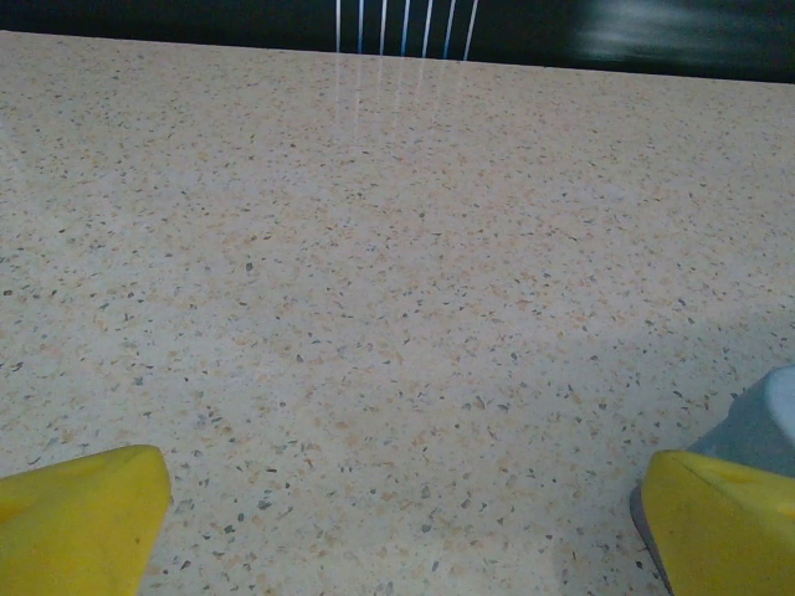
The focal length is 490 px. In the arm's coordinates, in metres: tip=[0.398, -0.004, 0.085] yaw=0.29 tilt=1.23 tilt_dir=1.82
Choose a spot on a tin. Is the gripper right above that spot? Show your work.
Tin: pixel (764, 428)
Going straight down, the gripper lands at: (376, 576)
Gap right in the image ~ 0.086 m
Gap up in the image ~ 0.017 m
Image right, in the arm's axes = (cos(yaw), sin(yaw)) = (cos(0.29), sin(0.29)) = (0.958, 0.286)
Image up, in the arm's axes = (-sin(yaw), cos(yaw)) = (-0.286, 0.958)
Move = gap right * image right + gap up * image up = 0.086 * (0.958, 0.286) + 0.017 * (-0.286, 0.958) = (0.078, 0.041) m
New position = tip + move = (0.398, -0.004) + (0.078, 0.041) = (0.476, 0.037) m
Length of the move = sqrt(0.078**2 + 0.041**2) = 0.088 m
Lined up (within 0.02 m)? 0.088 >= 0.02, so no
